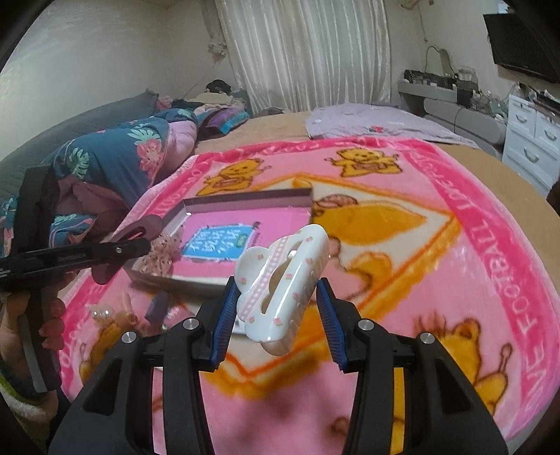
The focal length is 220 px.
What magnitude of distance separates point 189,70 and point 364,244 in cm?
307.3

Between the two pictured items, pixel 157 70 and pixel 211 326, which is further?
pixel 157 70

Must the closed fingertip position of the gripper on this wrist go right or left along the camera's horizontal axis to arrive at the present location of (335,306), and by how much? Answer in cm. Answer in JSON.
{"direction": "right", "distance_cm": 2.5}

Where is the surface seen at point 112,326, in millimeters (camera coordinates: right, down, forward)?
(-259, 150, 236)

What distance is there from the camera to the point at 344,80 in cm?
209.7

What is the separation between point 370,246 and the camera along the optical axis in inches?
11.40

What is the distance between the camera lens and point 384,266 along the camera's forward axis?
256 mm

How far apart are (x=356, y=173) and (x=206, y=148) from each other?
0.861 m

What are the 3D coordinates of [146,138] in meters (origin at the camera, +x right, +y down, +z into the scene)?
(-0.441, -0.307, 0.575)

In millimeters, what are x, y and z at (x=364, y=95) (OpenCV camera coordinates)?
(1100, -1710, 2185)

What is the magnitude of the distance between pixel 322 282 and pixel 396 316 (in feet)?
0.483

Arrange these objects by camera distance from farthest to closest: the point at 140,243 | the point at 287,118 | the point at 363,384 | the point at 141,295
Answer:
1. the point at 287,118
2. the point at 141,295
3. the point at 140,243
4. the point at 363,384

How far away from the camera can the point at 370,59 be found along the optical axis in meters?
1.840

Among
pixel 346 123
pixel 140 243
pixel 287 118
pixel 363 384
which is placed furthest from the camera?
pixel 287 118

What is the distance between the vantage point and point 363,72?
197.9 centimetres

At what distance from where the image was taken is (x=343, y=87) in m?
2.160

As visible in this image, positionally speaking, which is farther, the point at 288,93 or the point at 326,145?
the point at 288,93

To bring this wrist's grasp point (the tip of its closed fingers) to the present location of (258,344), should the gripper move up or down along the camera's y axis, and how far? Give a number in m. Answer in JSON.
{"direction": "down", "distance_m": 0.085}

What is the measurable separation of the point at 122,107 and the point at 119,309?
191.0 centimetres

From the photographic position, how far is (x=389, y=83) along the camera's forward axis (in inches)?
79.43

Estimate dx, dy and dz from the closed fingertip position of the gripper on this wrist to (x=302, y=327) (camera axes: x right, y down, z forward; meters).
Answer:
(0.026, 0.069, 0.085)

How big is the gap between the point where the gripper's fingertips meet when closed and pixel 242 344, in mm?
122

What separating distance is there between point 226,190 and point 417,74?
9.704 feet

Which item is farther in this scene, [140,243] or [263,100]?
[263,100]

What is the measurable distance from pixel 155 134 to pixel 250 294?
2.469 ft

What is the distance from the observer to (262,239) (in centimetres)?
34.4

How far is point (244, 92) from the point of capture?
7.330ft
